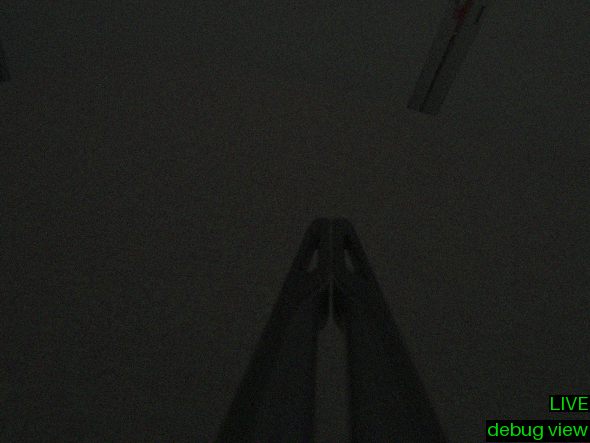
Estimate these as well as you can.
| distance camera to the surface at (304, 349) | 68 mm |
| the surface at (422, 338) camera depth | 196 mm |
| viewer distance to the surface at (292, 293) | 77 mm |
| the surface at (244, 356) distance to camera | 175 mm |
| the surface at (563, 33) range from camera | 619 mm |
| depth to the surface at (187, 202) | 234 mm |
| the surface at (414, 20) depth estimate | 648 mm |
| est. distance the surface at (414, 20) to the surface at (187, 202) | 649 mm |
